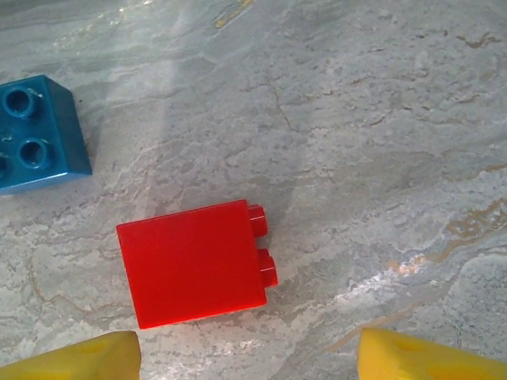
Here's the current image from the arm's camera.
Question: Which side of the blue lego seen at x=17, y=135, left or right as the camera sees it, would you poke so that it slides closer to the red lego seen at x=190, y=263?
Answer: Left.

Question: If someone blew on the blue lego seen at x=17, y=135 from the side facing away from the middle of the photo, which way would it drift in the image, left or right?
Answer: Right.

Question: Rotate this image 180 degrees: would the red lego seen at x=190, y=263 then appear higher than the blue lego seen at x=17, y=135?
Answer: Yes.

